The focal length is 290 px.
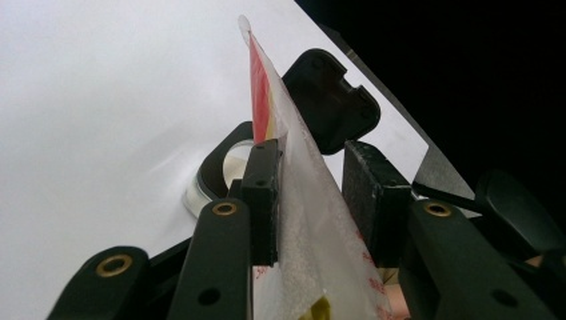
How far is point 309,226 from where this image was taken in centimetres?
8.1

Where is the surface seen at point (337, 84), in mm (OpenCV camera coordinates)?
(37, -52, 199)

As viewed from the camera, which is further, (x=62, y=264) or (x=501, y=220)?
(x=501, y=220)

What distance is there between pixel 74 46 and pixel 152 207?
17.3 cm

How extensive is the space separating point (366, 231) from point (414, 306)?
0.073 feet

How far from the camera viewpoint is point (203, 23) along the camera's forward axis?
351mm

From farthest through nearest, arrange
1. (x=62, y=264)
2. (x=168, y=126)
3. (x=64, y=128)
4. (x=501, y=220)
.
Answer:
(x=501, y=220) → (x=168, y=126) → (x=64, y=128) → (x=62, y=264)

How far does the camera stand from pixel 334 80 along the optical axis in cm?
19.8

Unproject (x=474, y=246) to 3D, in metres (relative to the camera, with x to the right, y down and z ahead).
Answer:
(0.041, 0.018, 0.062)

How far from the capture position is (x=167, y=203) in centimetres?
26.5

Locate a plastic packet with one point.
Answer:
(305, 200)

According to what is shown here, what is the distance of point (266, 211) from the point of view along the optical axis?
8.0 centimetres

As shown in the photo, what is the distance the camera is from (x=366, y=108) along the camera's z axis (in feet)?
0.652

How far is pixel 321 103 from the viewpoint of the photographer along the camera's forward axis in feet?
0.695

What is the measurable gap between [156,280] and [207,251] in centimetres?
1.8

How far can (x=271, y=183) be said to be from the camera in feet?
0.268

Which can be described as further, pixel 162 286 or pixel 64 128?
pixel 64 128

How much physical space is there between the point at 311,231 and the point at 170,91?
0.273 metres
